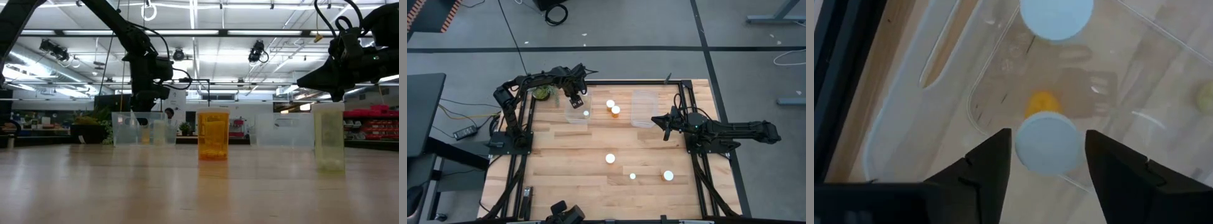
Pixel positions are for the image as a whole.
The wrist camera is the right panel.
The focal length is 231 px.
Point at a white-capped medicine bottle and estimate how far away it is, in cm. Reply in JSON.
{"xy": [1048, 142], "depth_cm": 8.8}
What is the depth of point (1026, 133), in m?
0.09
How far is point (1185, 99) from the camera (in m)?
0.15
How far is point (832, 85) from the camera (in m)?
0.13
